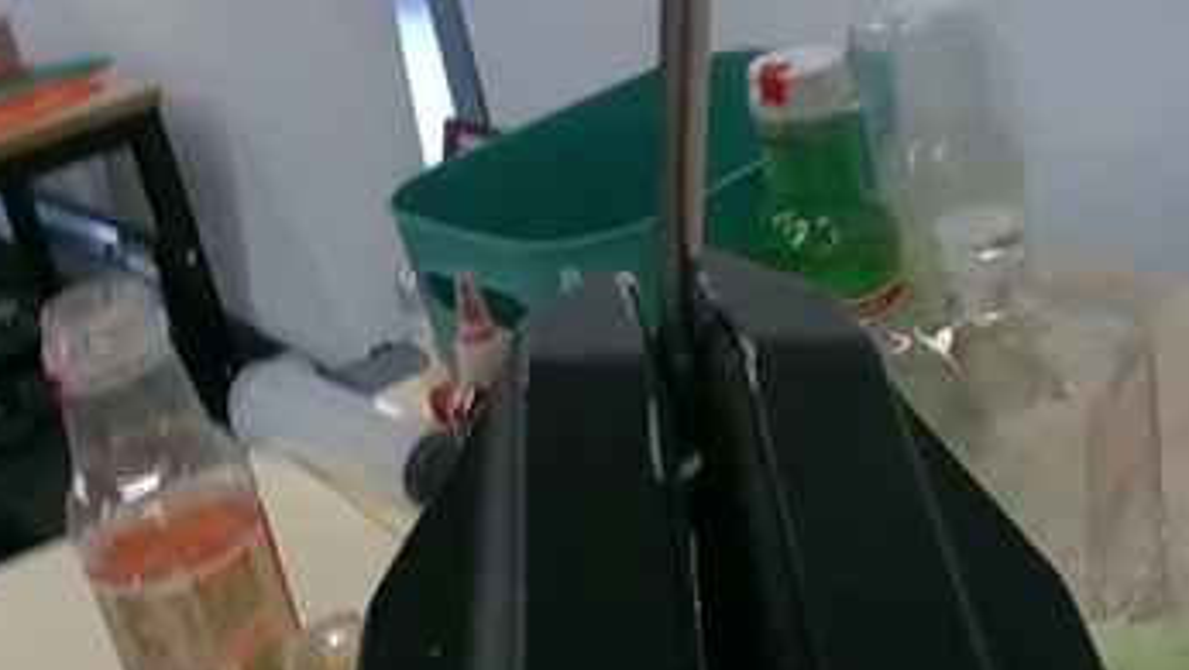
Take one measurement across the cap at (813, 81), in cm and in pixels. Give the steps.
True size ≈ 3.8 cm
Opposite edges: (751, 92), (849, 75)
Apparent size = √((849 - 751)² + (92 - 75)²) = 99 px
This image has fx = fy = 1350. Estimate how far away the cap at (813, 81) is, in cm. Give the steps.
Distance = focal length × true size / apparent size = 1350 × 3.8 / 99 = 51.8 cm
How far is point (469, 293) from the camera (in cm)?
53.7
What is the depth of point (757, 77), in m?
0.529
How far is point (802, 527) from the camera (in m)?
0.064
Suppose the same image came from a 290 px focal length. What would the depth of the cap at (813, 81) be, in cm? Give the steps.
Distance = focal length × true size / apparent size = 290 × 3.8 / 99 = 11.1 cm
